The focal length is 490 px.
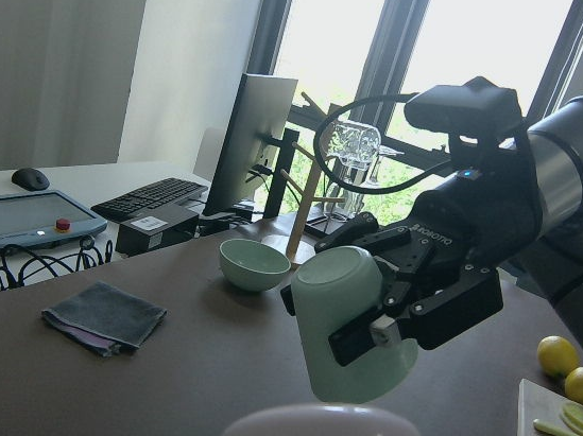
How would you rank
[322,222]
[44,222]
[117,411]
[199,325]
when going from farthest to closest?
[322,222], [44,222], [199,325], [117,411]

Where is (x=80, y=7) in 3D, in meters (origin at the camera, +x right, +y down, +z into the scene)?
(-1.032, -1.028, 2.375)

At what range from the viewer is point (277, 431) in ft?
0.409

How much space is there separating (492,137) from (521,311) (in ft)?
3.169

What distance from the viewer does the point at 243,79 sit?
3.306 ft

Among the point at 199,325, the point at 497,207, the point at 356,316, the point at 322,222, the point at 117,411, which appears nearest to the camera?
the point at 356,316

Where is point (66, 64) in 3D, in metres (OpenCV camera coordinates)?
(-1.146, -0.784, 2.481)

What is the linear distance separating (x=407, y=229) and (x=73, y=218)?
96.9 centimetres

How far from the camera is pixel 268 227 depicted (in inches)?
48.43

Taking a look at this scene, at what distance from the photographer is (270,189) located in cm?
132.5

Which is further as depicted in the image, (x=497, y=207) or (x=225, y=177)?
(x=225, y=177)

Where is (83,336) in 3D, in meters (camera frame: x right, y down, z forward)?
(-0.266, 0.152, 0.630)

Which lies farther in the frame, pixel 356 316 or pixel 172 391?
pixel 172 391

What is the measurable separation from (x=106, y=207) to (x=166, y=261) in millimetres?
459

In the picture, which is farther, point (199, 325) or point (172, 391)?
point (199, 325)

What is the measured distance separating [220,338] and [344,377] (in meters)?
0.415

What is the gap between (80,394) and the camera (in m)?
0.546

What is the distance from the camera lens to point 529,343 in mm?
1024

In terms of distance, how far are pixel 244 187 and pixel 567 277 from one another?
0.906 meters

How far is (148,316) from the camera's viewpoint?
70.8 centimetres

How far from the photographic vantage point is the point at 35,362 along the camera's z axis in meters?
0.571

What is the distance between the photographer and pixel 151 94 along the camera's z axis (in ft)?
8.277

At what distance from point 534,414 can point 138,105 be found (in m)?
2.237
